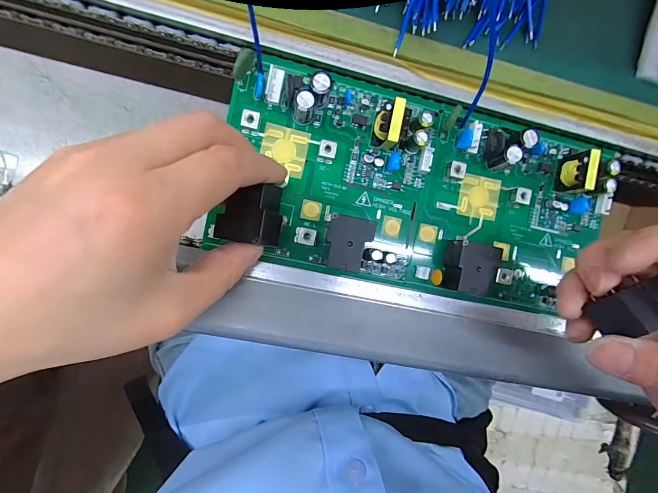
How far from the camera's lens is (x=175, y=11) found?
0.20 metres

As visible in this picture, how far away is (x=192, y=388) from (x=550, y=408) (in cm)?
74.4

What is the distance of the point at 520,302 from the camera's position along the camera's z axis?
229 mm

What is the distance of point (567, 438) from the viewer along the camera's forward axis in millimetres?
785

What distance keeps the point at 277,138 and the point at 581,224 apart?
0.22 m

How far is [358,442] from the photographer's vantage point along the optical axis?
0.653ft

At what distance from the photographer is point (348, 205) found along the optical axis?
21.6 cm

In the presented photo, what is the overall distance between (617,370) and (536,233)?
10.7cm

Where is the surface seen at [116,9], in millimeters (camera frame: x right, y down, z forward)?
(-123, -138, 198)

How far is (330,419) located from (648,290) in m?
0.18

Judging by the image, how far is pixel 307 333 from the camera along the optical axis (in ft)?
0.67

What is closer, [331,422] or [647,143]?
[331,422]

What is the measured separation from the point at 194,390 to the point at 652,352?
0.35m

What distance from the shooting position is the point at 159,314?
129 mm

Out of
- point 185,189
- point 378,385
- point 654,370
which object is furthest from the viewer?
point 378,385

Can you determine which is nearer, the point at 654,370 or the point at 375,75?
the point at 654,370

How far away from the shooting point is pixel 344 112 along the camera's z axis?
0.702 ft

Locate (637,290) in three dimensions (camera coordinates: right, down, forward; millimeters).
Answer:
(145, 21, 160)

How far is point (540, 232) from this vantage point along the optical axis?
234mm

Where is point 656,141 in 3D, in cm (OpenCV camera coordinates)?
(22.4, -7.2, 23.4)

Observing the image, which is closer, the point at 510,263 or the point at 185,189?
the point at 185,189

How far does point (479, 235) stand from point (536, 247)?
43 millimetres

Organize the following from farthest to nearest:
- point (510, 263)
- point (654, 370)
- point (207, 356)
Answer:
point (207, 356) > point (510, 263) > point (654, 370)
